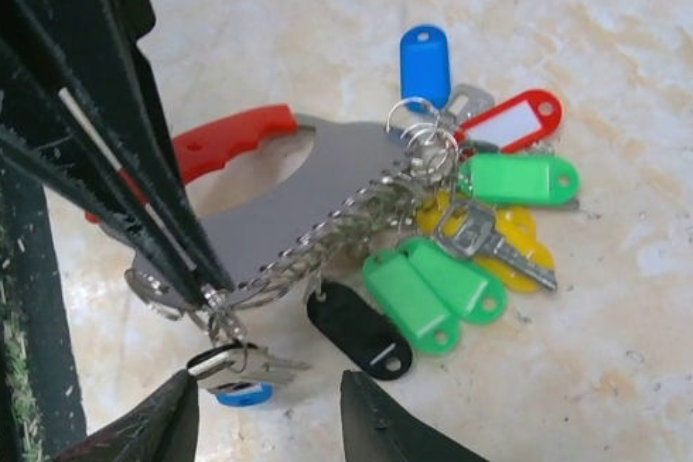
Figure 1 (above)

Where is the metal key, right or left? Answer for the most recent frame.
Left.
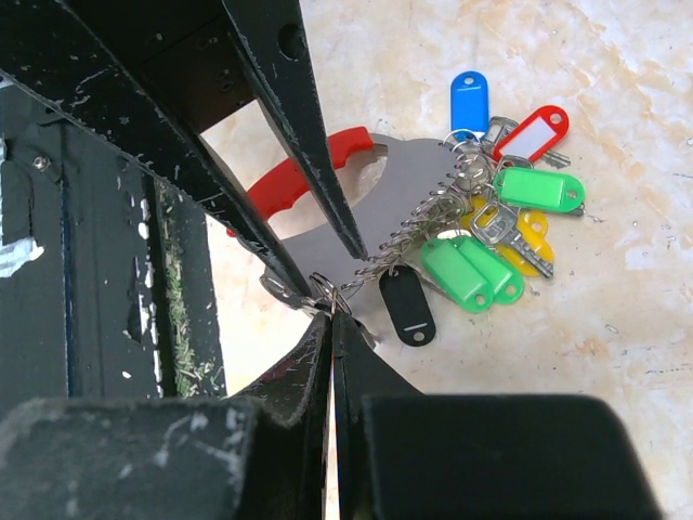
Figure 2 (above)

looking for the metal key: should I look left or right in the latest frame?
Right.
